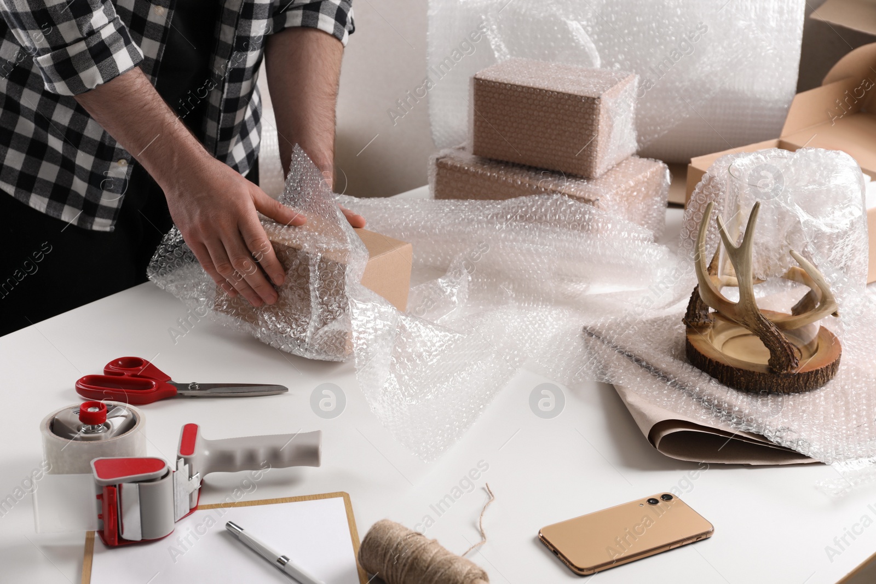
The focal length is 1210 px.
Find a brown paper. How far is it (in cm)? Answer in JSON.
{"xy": [703, 436], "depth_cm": 107.7}
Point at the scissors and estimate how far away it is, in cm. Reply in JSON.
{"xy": [157, 383], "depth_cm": 112.2}
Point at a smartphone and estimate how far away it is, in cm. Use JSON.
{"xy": [624, 533], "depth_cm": 96.2}
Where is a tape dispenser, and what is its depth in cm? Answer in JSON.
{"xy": [160, 484], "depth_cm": 93.1}
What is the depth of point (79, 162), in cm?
140.6
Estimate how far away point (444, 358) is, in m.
1.160
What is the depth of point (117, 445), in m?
0.963
